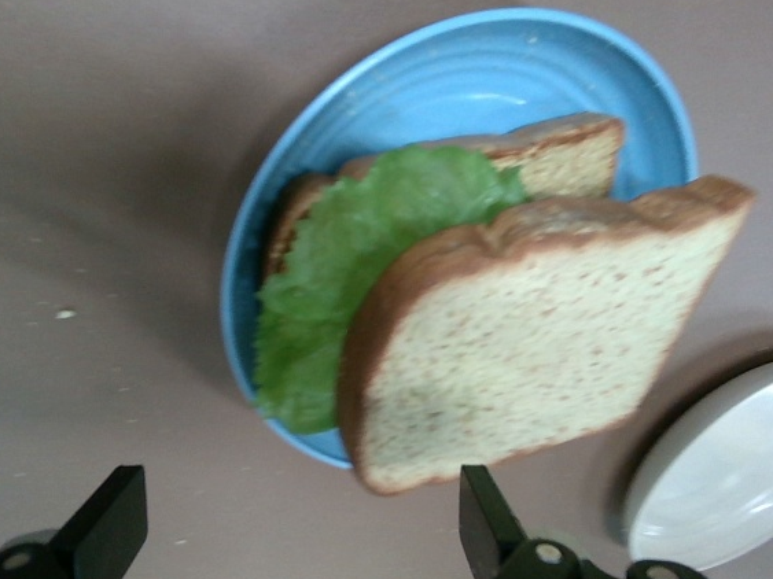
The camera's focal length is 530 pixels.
Input: Along the gripper's pointing direction, how far is the fingertip plane from the green lettuce leaf at column 346, row 255?
Output: 1.3 centimetres in the pointing direction.
Input: Please tell me how far I should go up or down in the gripper's frame to center on the green lettuce leaf at column 346, row 255.
Output: 6.7 centimetres up in the tool frame.
Input: From the fingertips, how would one move along the gripper's axes to arrive at the top slice at column 525, row 336?
Output: The top slice at column 525, row 336 is 6.9 centimetres right, 4.2 centimetres up and 0.7 centimetres forward.
Input: quick check: the green lettuce leaf at column 346, row 255 left or right of the tool tip
Output: Easy: right.
